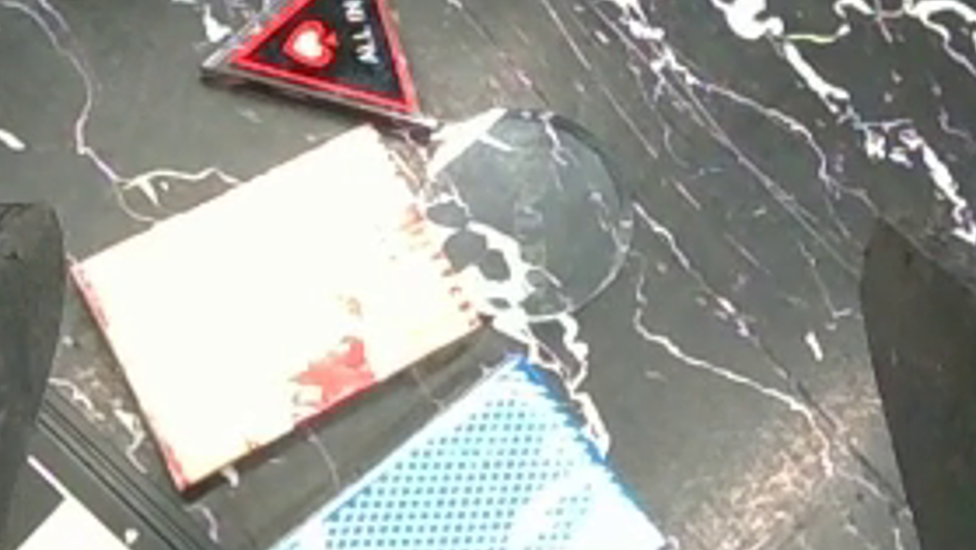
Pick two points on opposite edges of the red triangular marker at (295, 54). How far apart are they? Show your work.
Physical size ≈ 5.3 cm
Opposite edges: (220, 77), (391, 26)
Apparent size = √((391 - 220)² + (77 - 26)²) = 178 px
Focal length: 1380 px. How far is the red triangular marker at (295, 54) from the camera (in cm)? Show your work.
Depth = focal length · physical size / apparent size = 1380 · 5.3 / 178 = 41.1 cm
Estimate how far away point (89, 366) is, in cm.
37.3
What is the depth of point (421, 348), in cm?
37.1
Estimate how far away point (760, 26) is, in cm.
44.8
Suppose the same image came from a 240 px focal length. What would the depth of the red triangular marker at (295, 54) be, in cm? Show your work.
Depth = focal length · physical size / apparent size = 240 · 5.3 / 178 = 7.1 cm
